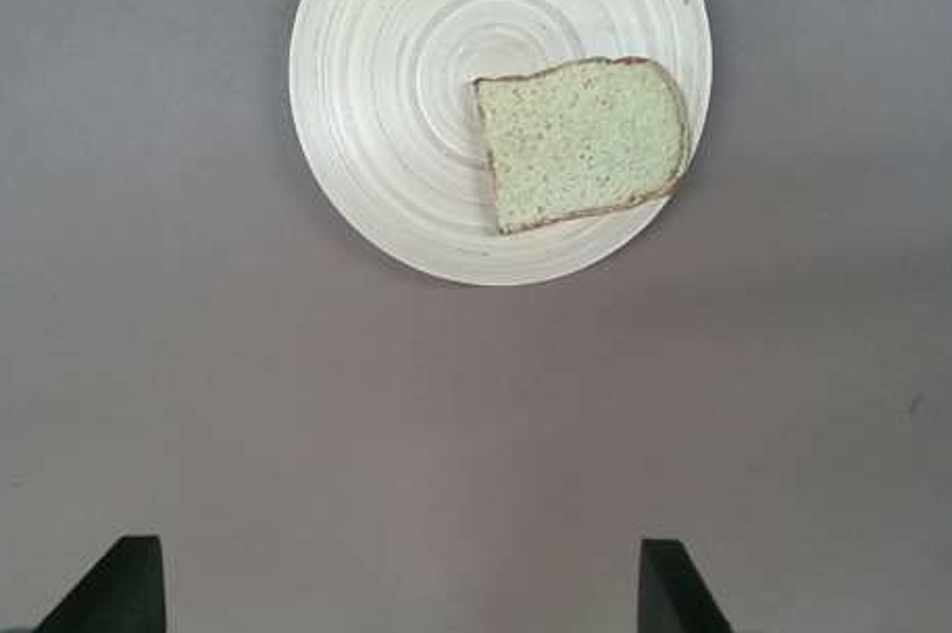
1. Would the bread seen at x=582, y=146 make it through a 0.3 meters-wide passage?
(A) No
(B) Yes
(B) Yes
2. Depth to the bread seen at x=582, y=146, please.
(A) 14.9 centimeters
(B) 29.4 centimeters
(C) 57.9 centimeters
(C) 57.9 centimeters
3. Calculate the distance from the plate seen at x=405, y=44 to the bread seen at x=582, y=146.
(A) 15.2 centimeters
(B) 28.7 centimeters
(A) 15.2 centimeters
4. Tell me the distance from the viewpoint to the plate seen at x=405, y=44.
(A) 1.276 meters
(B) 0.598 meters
(B) 0.598 meters
